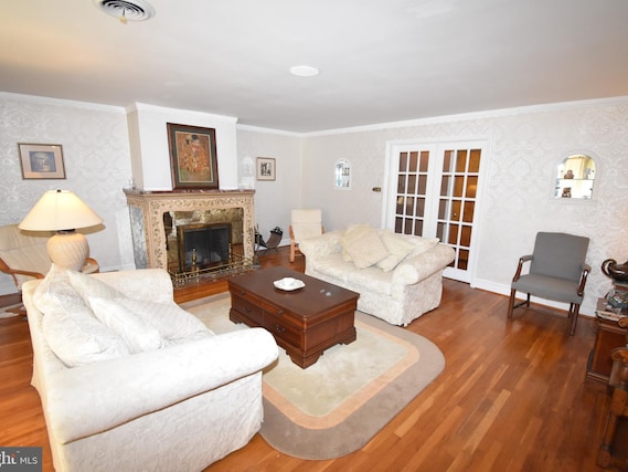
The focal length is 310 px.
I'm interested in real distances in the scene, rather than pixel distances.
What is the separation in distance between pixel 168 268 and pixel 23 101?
2604 mm

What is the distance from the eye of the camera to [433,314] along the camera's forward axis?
3589 mm

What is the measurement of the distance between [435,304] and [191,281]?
336 cm

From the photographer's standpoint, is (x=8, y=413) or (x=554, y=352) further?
(x=554, y=352)

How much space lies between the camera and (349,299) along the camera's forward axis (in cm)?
272

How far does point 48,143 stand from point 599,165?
657 centimetres

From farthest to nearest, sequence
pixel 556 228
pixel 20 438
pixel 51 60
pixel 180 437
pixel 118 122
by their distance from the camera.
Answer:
1. pixel 118 122
2. pixel 556 228
3. pixel 51 60
4. pixel 20 438
5. pixel 180 437

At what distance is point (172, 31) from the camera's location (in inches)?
78.3

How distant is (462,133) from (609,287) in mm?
2539

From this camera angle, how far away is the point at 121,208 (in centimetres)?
462

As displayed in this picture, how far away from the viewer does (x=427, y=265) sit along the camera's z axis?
127 inches

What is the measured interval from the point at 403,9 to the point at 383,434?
2.45 meters

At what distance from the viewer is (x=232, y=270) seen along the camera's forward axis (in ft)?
16.4

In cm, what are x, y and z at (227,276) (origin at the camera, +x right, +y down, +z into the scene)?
(-132, 63, 478)

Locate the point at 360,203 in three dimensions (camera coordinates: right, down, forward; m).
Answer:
(0.87, -0.60, 5.81)

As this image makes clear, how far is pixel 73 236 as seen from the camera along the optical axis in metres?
2.95

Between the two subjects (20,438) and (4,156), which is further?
(4,156)

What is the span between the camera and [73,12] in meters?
1.79

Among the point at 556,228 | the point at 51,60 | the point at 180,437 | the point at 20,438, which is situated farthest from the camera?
the point at 556,228

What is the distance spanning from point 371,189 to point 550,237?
2.78 meters

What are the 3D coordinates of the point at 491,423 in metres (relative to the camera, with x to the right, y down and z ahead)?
(1.16, 1.22, 2.00)

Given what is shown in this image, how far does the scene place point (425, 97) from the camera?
3.46 m

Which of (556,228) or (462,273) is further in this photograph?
(462,273)
